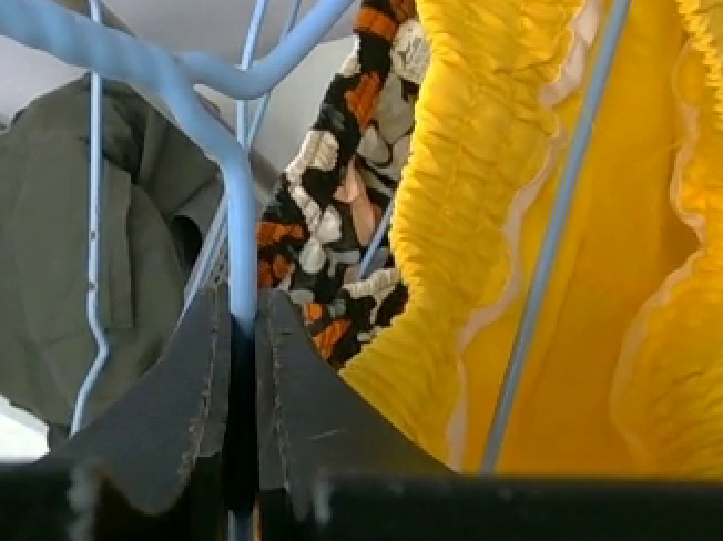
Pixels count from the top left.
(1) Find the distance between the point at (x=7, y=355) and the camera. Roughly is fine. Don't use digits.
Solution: sixty-two centimetres
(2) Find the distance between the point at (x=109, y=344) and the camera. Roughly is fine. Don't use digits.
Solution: fifty-nine centimetres
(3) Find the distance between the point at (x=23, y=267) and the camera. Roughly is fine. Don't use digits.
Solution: sixty-two centimetres
